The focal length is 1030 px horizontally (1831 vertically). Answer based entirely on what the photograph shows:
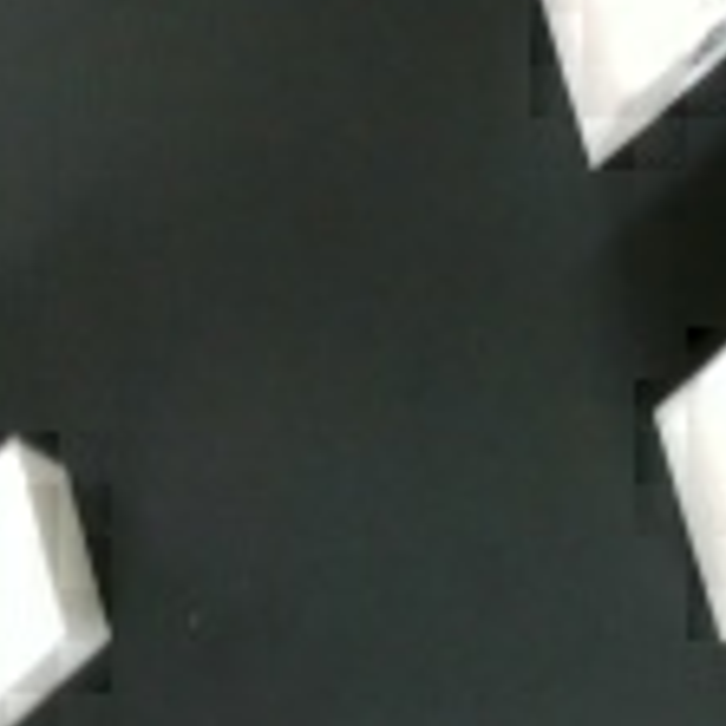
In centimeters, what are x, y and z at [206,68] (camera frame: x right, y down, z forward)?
(-3.2, -3.4, 21.8)

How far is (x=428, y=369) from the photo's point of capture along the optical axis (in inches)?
8.36

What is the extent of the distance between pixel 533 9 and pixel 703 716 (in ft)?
0.299

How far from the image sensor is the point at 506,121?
217 millimetres

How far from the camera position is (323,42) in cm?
21.8

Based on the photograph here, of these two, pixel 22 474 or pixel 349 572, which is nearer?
pixel 22 474

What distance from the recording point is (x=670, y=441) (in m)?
0.206

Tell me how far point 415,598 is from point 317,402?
0.030 m

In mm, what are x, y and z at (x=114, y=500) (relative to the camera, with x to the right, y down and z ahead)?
(-48, 15, 210)

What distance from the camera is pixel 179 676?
0.207m

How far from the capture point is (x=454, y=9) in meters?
0.219

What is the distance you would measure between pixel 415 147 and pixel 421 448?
36 millimetres

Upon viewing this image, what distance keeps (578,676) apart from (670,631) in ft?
0.066

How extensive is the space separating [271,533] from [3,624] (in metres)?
0.052

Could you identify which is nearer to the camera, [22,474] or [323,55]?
[22,474]

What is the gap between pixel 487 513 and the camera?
210 millimetres

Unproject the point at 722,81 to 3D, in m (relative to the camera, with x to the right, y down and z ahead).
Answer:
(0.078, -0.034, 0.218)

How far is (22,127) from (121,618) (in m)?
0.058

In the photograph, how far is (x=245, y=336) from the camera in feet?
0.699

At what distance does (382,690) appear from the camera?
0.679 feet

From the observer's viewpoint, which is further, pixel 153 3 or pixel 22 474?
pixel 153 3
